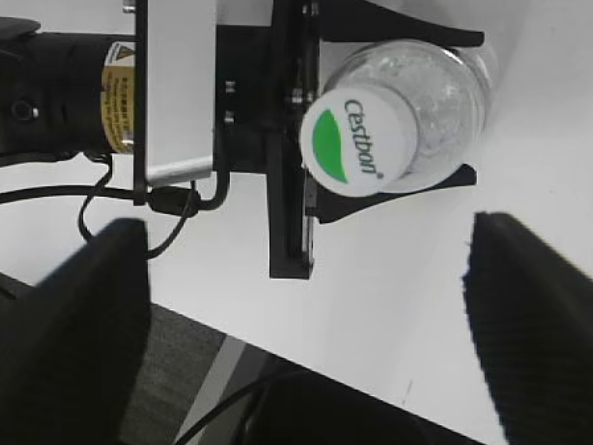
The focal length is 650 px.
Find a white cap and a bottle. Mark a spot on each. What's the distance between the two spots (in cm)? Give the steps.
White cap: pixel (358, 137), depth ≈ 17.4 cm
Bottle: pixel (394, 124), depth ≈ 17.3 cm
Difference across the image ≈ 1.0 cm
Depth difference = 17.4 - 17.3 = 0.1 cm
Distance = sqrt(difference across the image^2 + depth difference^2) = sqrt(1.0^2 + 0.1^2) = 1.0 cm
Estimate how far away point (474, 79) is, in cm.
26.2
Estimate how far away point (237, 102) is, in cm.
25.2
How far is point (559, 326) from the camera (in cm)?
8.3
